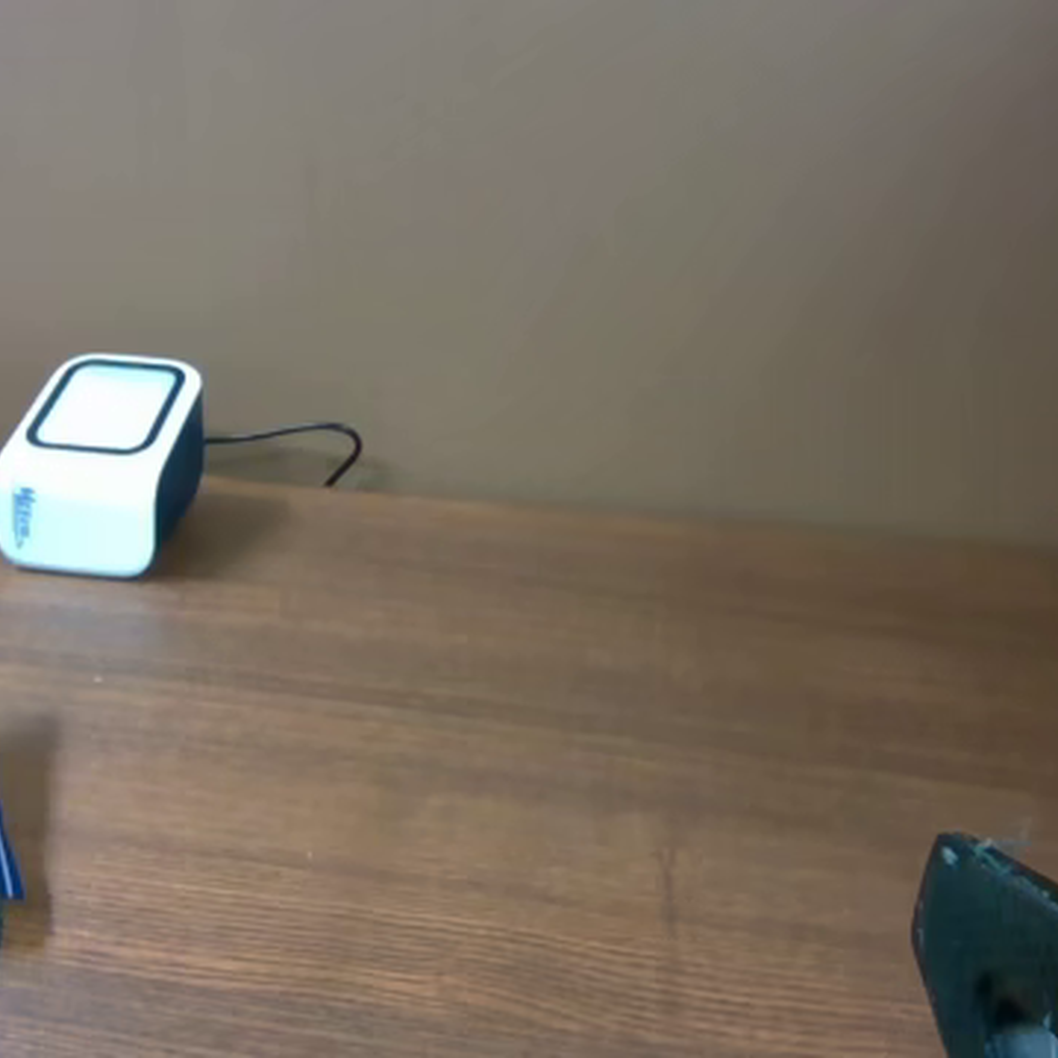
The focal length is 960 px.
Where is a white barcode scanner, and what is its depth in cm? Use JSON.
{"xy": [104, 454], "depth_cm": 50.3}
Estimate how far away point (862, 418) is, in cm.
59.5
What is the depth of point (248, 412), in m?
0.633
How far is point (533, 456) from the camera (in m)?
0.627
